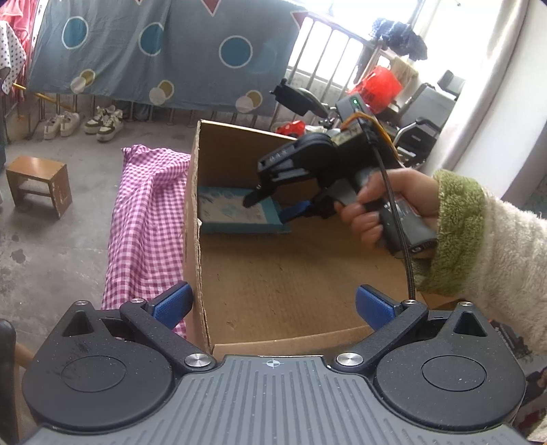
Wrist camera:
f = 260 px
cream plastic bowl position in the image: Not visible
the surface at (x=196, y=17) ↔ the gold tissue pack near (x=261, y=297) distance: Gold tissue pack not found
pink checked cloth position in the image: (x=147, y=223)
cardboard box position in the image: (x=291, y=274)
